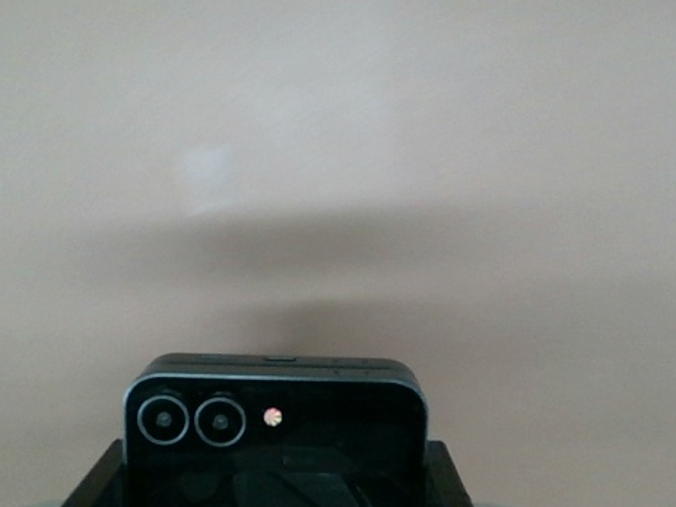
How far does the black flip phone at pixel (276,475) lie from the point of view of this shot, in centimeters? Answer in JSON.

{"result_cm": 13.8}

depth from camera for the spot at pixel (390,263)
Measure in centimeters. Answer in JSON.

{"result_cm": 28.2}

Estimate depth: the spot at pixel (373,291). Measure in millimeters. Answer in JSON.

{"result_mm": 284}

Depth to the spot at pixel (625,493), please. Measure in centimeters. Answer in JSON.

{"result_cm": 30.9}

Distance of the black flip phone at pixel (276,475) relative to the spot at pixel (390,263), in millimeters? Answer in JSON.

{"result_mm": 158}

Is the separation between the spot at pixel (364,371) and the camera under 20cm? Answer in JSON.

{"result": true}

